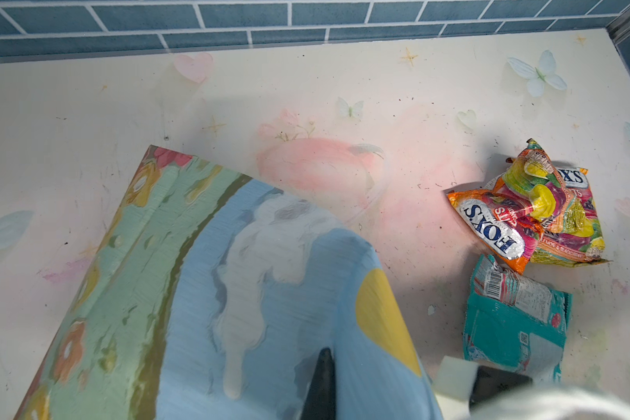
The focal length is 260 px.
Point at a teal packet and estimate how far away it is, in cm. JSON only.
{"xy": [516, 311], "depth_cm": 32.1}
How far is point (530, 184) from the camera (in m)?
0.332
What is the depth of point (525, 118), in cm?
45.0
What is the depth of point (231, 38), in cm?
40.9
